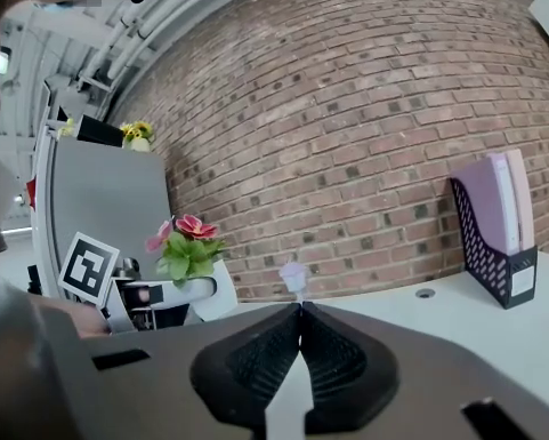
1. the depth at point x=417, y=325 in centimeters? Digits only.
27.4
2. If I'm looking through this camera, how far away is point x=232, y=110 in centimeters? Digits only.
68.0
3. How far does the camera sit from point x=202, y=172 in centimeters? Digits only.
77.1
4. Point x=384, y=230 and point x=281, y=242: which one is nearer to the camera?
point x=384, y=230
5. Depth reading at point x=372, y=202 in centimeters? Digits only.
48.1
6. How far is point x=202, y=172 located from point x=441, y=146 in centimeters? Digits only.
94.1
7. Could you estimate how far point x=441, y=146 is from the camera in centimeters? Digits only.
36.5
